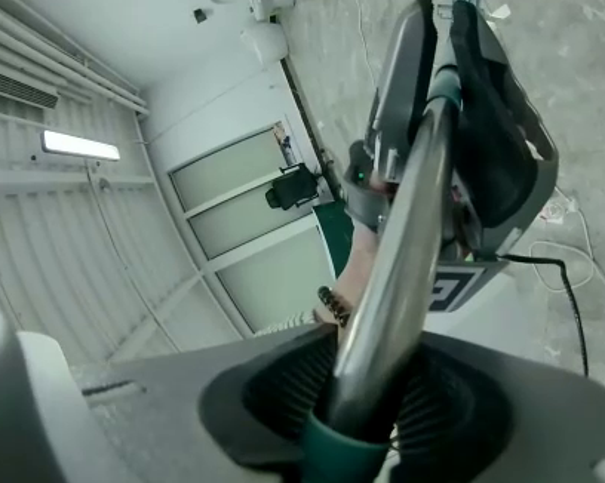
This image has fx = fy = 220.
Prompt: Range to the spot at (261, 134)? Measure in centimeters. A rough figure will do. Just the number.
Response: 361

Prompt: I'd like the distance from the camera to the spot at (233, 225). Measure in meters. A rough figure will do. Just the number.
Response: 3.96

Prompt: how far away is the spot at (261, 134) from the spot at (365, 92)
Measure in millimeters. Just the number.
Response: 2686

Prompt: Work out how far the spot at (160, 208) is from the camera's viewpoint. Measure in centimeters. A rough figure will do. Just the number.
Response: 364

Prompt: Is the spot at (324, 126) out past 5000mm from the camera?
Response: no

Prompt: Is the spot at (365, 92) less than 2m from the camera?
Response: yes

